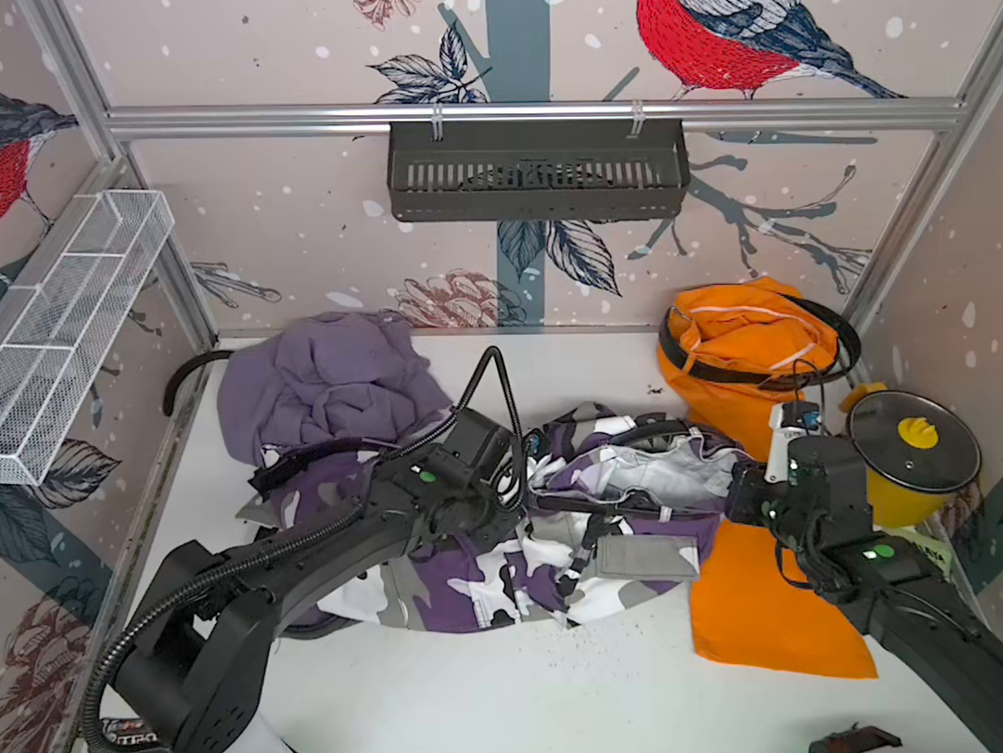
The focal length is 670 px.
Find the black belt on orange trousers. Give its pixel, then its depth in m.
(818, 375), 1.128 m
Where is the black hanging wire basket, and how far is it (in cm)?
(438, 172), 95.8 cm
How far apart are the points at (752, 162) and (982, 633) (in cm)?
74.1
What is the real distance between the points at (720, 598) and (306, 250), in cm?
84.8
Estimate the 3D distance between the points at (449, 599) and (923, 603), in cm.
55.2
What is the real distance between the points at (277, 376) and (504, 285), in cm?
42.3
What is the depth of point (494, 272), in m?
1.192
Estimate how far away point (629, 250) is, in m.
1.169
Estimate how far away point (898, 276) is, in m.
1.136
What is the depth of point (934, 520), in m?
1.034
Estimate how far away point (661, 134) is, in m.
0.941
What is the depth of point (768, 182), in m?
1.050
